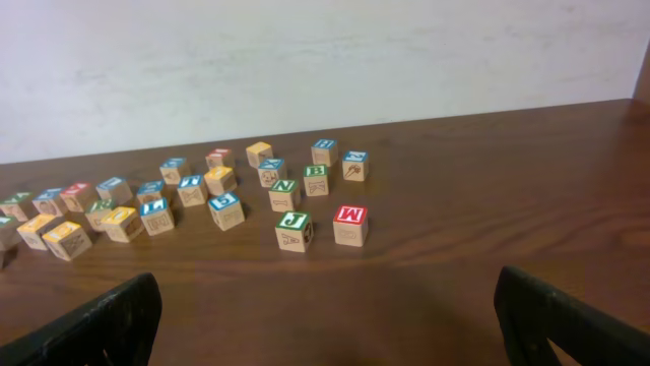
measured depth of the tan cube @ (x=66, y=239): 14 in
fingertip-to-blue-faced cube @ (x=355, y=159) distance: 14 in
the tan cube @ (x=66, y=239) L-R distance from jaws: left by 11 in
